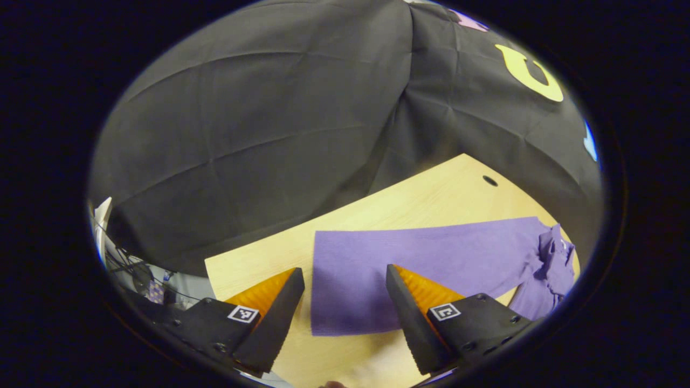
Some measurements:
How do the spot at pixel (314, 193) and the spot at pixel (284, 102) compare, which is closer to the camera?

spot at pixel (284, 102)

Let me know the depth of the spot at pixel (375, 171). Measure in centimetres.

107

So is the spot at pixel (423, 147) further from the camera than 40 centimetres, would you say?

yes

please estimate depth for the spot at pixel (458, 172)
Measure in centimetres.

41

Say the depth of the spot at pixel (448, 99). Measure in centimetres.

62

